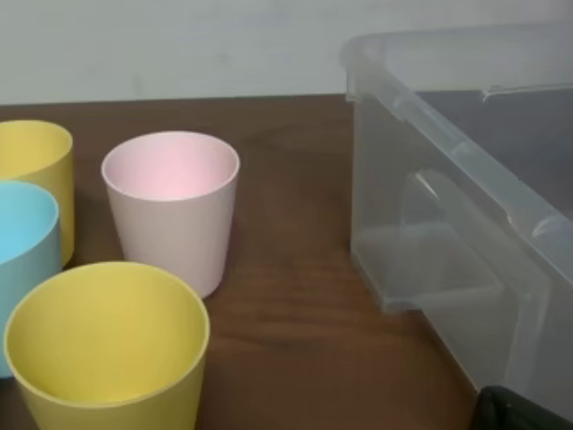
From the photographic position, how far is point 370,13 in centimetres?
56.8

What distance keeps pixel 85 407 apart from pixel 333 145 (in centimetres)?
37.7

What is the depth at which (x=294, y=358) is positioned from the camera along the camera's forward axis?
31.4 cm

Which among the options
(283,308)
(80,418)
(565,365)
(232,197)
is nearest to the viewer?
(80,418)

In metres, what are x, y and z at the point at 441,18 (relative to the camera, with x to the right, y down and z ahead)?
(0.144, -0.188, 0.583)

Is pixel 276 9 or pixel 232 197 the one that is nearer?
pixel 232 197

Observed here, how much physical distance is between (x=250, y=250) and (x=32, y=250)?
16.4 cm

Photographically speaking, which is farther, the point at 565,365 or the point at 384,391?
the point at 384,391

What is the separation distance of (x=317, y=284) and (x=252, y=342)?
0.212 feet

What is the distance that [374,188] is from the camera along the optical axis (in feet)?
1.089

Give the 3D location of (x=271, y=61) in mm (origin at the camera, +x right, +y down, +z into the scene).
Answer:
(-17, -153, 577)

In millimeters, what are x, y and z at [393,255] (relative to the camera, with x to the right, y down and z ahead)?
(56, 22, 329)

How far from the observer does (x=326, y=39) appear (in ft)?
1.887

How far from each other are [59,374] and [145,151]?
0.495 ft

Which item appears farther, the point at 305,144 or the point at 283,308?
the point at 305,144

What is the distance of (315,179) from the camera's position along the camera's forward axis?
0.469 metres

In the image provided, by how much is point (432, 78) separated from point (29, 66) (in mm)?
391

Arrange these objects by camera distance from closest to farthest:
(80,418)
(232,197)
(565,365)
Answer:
(80,418) → (565,365) → (232,197)

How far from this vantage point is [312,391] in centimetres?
29.6

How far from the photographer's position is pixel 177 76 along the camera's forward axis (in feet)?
1.870

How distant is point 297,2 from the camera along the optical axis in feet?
1.801

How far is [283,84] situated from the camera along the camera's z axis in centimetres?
59.3

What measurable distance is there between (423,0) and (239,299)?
14.58 inches
